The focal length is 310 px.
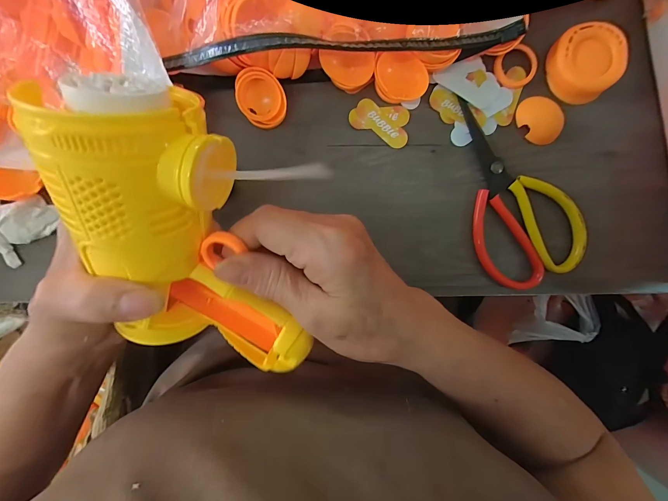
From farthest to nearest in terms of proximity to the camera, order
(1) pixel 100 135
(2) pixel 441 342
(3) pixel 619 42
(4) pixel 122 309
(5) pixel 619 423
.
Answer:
(5) pixel 619 423, (3) pixel 619 42, (2) pixel 441 342, (4) pixel 122 309, (1) pixel 100 135

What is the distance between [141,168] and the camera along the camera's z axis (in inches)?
4.51

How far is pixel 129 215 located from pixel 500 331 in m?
0.460

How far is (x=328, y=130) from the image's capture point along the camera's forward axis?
26.1 centimetres

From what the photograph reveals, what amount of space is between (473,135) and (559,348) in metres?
0.526

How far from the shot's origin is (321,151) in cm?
26.1

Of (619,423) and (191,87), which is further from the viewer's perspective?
(619,423)

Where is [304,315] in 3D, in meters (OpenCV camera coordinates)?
(-0.014, 0.031, 0.145)

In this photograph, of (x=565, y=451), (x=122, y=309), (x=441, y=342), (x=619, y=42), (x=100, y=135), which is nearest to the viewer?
(x=100, y=135)

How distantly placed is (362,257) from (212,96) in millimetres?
214

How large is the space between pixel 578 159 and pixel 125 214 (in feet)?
1.129

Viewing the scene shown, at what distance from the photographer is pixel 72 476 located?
0.482 feet

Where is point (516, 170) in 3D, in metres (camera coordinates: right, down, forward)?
(0.159, -0.070, 0.268)

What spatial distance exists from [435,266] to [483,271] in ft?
0.138

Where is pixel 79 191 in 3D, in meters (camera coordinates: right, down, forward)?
(-0.093, -0.022, 0.113)

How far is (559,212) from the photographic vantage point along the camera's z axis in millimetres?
276

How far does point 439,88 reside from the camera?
0.265 meters

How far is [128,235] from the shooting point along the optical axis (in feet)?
0.417

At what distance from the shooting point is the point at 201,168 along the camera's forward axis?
0.120 m

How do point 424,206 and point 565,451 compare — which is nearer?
point 565,451

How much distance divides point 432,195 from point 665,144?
208mm

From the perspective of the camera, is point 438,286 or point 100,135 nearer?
point 100,135

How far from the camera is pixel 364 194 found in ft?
0.877
